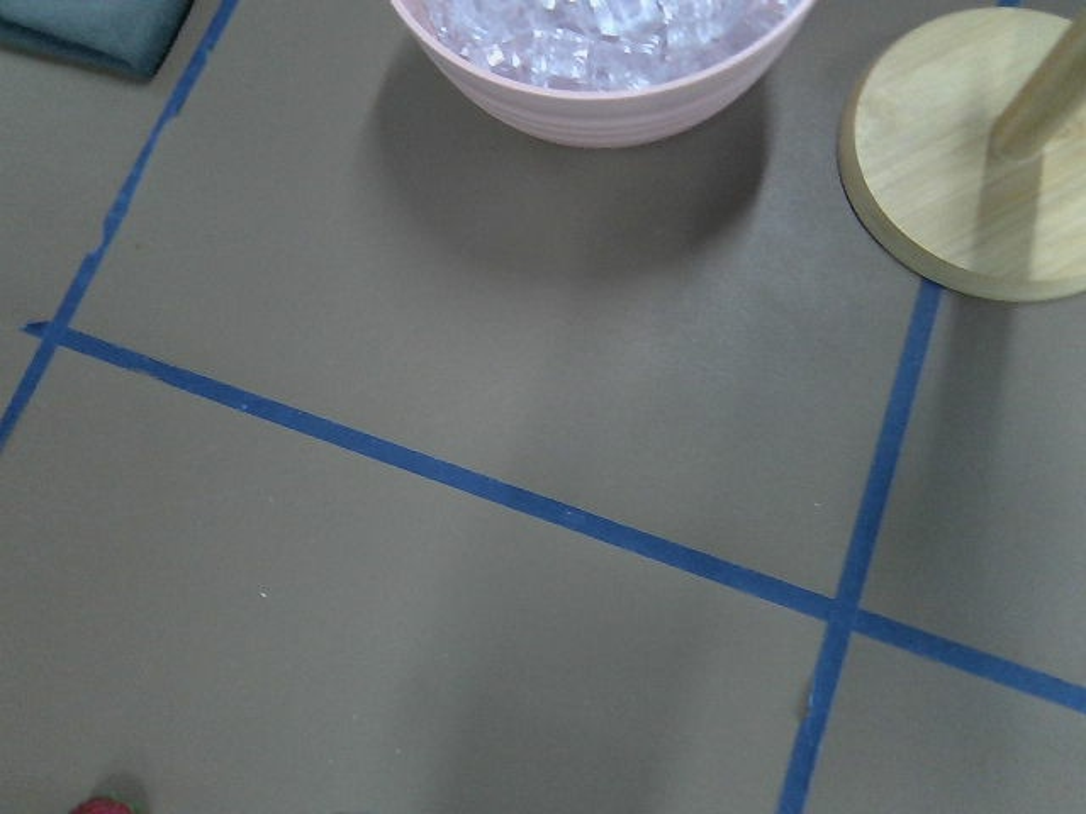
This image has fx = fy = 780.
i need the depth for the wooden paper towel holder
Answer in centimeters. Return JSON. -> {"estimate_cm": 37.2}
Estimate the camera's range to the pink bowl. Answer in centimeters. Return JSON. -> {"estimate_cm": 32.4}
